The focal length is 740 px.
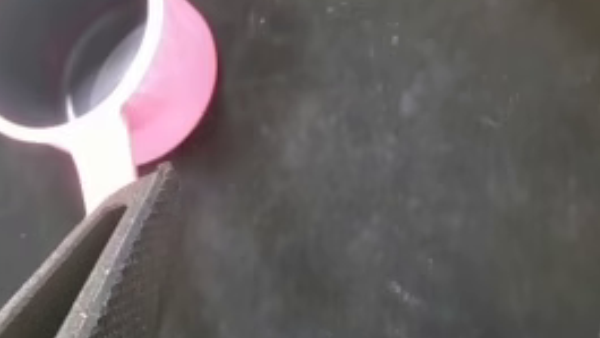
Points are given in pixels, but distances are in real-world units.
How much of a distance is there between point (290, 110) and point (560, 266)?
0.127m

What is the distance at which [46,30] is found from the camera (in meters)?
0.349

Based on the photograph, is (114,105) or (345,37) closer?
(114,105)

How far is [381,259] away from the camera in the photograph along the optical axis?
27.9 centimetres

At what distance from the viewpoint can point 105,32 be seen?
0.361m

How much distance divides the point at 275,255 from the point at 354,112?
66mm

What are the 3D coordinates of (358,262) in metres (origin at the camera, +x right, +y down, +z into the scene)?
(0.023, 0.036, 0.282)

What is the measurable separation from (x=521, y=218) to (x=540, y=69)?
58mm

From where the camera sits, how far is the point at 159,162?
0.331m

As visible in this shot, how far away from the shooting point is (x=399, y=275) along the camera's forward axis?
0.274 m

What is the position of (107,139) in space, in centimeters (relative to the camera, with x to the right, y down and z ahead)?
(-6.8, -1.0, 27.9)

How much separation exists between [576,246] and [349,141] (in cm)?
9.8

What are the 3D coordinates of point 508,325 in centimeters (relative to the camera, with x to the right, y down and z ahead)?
(7.5, 5.6, 25.3)

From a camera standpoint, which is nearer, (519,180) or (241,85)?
(519,180)

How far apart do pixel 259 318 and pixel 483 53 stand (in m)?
0.136

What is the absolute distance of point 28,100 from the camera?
336mm

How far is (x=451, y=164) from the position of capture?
278mm

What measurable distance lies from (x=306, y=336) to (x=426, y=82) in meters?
0.110

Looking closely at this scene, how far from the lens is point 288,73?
12.47 inches

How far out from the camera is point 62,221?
0.341 metres
